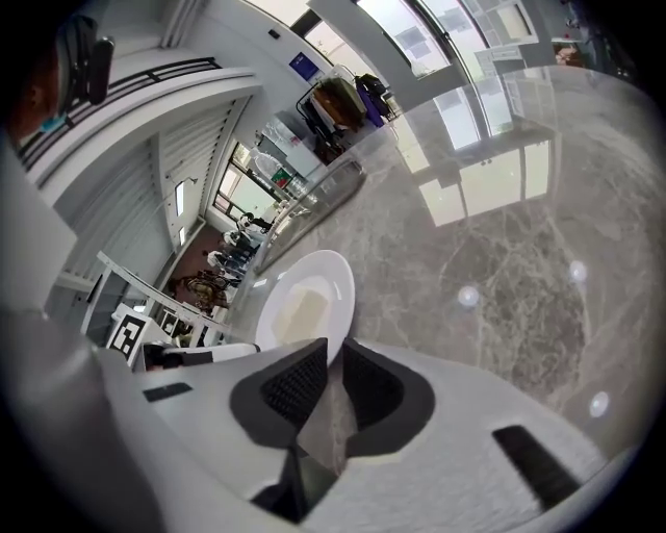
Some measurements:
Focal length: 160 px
<question>Which is closer to the camera if you compare pixel x=300, y=161 and pixel x=325, y=195?</question>
<answer>pixel x=325, y=195</answer>
<question>In this image, which is closer: pixel x=253, y=350 or pixel x=296, y=126?</question>
<answer>pixel x=253, y=350</answer>
<question>Pixel x=214, y=153 is how far from the camera (metres)?</question>
<answer>2.91m</answer>
